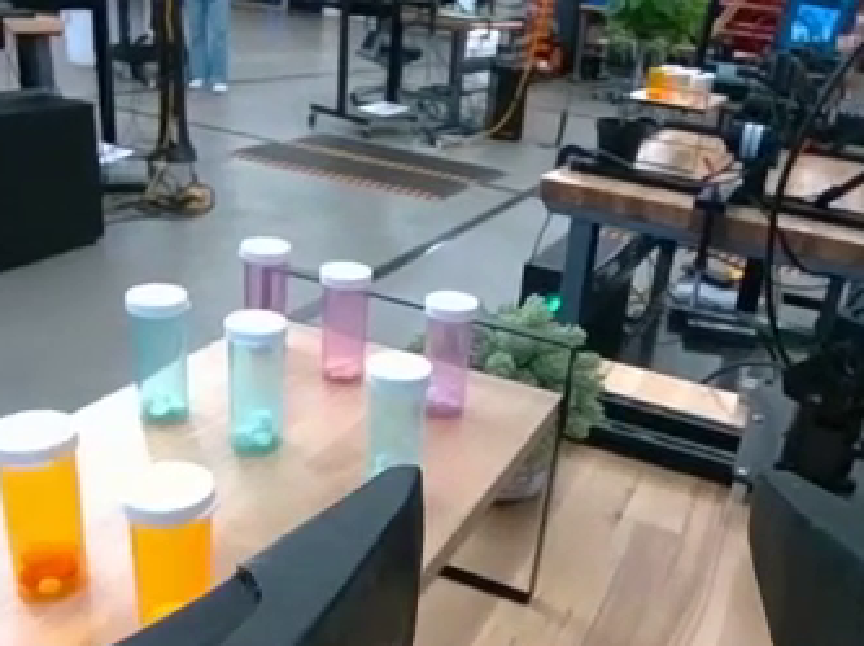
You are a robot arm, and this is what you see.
**Question:** Should the camera swing right or left to carry the cap near (154, 302) away from the centre of the view? Return JSON.
**Answer:** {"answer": "right"}

**Question:** If someone accidentally deleted half the image and the yellow medicine bottle near (29, 437) survived, which half went, left or right? Return JSON.
**Answer:** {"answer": "right"}

**Question:** In standard image coordinates, where y grows downward, which of the cap near (154, 302) or the yellow medicine bottle near (29, 437) has the smaller y value? Return JSON.
**Answer:** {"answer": "the cap"}

